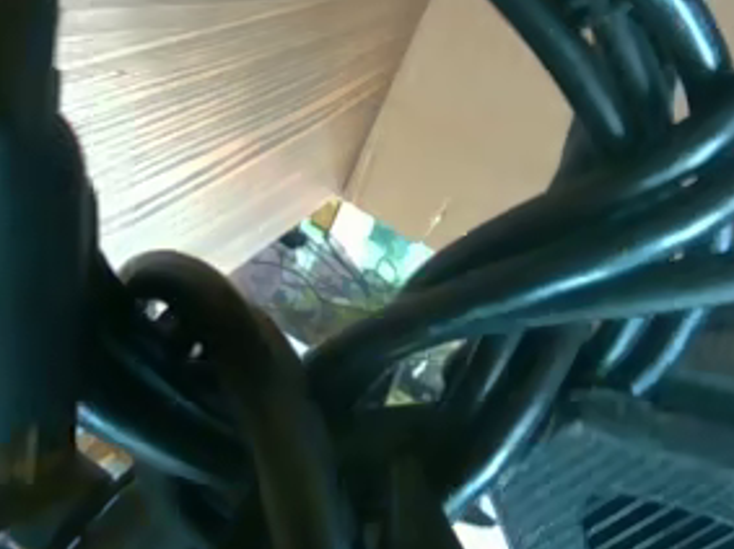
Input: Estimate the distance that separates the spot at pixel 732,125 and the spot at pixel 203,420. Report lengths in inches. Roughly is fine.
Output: 3 inches
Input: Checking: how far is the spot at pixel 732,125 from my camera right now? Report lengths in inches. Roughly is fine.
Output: 4 inches
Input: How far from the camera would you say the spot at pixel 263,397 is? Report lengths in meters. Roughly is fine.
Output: 0.08 meters
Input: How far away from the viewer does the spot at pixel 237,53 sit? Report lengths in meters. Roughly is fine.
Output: 0.53 meters
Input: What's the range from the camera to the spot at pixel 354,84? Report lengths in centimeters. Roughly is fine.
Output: 77 centimeters
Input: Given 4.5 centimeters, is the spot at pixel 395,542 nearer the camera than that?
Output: no
